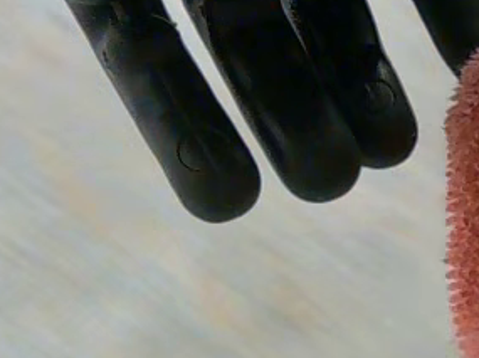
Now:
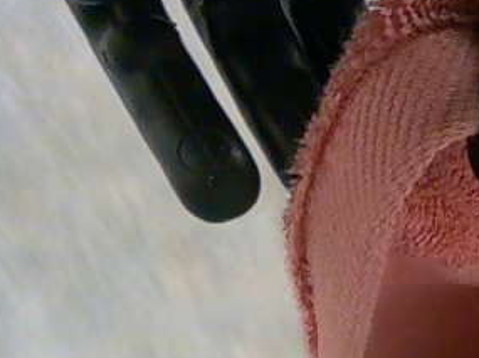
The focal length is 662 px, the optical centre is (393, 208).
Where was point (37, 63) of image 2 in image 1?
out of view
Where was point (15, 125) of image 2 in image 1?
out of view
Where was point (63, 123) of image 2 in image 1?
out of view
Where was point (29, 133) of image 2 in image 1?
out of view
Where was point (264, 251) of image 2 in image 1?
out of view
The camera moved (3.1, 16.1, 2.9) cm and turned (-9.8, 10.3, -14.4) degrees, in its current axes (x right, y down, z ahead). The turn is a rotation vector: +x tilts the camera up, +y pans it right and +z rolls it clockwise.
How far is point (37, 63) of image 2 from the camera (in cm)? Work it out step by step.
In image 1: out of view, so can't triangulate
Estimated depth: about 49.2 cm
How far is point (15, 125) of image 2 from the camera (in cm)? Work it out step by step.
In image 1: out of view, so can't triangulate
Estimated depth: about 48.8 cm
